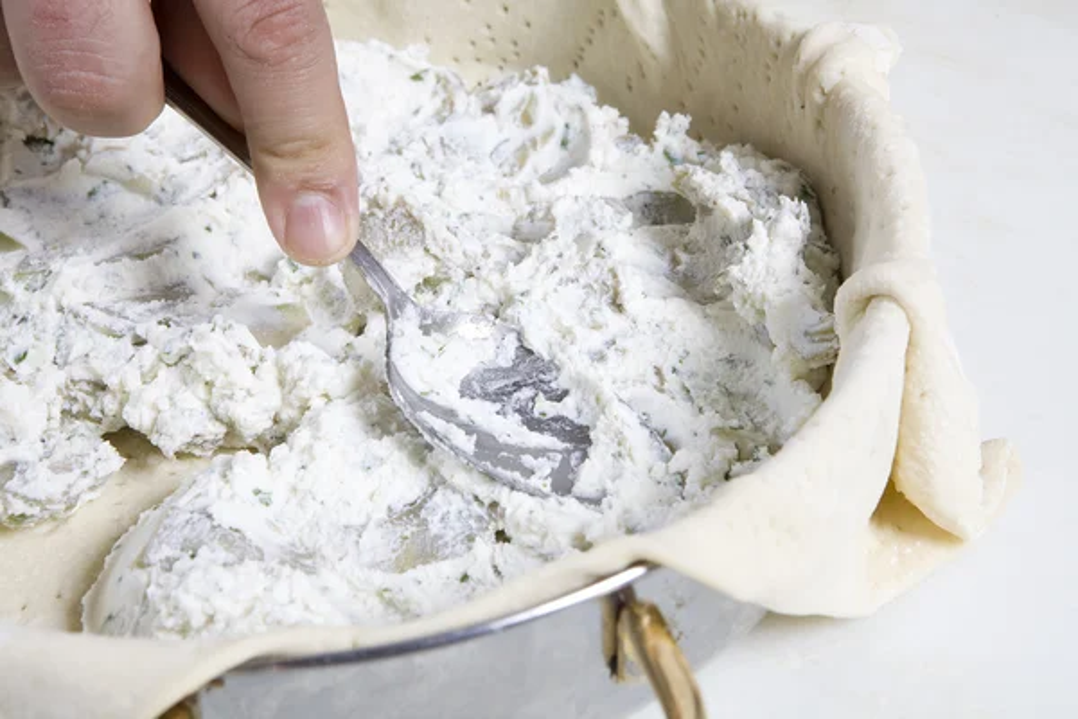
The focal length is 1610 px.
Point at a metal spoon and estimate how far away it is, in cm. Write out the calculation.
Location: (478, 385)
Endpoints: (166, 76), (586, 500)
Size in pixels = sqrt((586 - 166)^2 + (500 - 76)^2) = 597 px
Physical size ≈ 12.0 cm
Depth = focal length * physical size / size in pixels = 1610 * 12.0 / 597 = 32.4 cm
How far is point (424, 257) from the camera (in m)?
0.352
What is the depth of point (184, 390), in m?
0.335
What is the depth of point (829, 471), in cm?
27.5
